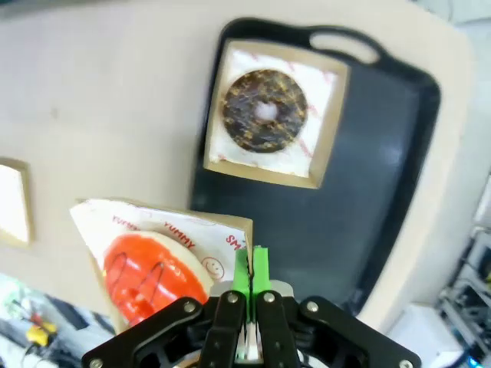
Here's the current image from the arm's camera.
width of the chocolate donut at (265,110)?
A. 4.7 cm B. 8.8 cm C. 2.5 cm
B
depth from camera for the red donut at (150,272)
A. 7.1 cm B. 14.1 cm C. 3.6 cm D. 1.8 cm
B
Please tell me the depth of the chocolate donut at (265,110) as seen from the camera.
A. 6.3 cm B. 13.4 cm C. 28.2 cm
C
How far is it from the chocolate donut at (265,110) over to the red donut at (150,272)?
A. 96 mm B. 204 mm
B
